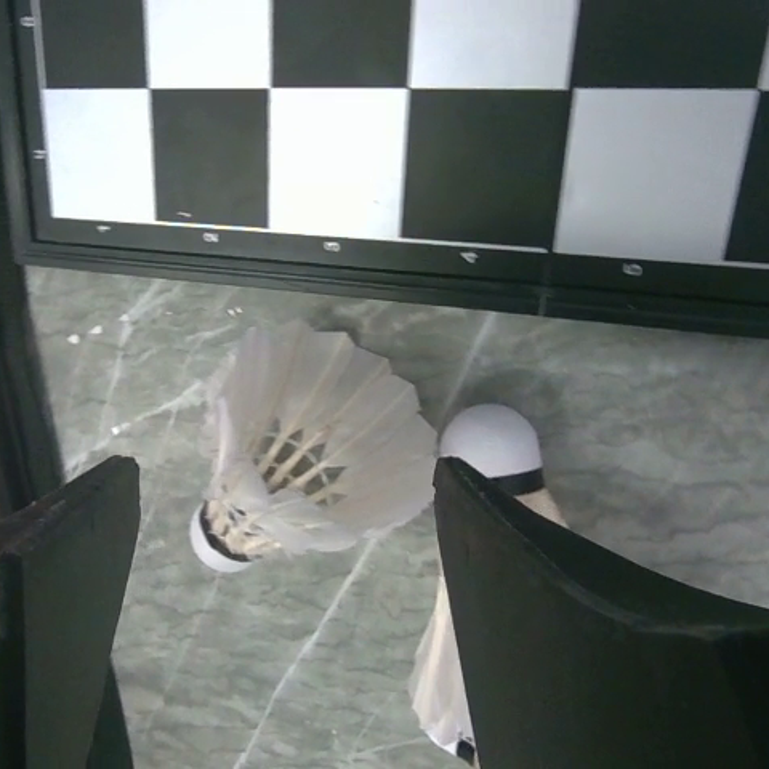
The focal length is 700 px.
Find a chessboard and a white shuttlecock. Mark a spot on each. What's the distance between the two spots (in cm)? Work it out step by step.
Chessboard: pixel (515, 140), depth ≈ 16.0 cm
White shuttlecock: pixel (322, 439), depth ≈ 19.4 cm
Offset in the image plane ≈ 8.4 cm
Depth offset = 19.4 - 16.0 = 3.4 cm
Total distance = √(offset in the image plane² + depth offset²) = √(8.4² + 3.4²) = 9.1 cm
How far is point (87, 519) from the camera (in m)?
0.11
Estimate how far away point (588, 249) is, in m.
0.16
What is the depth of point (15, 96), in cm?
20.0
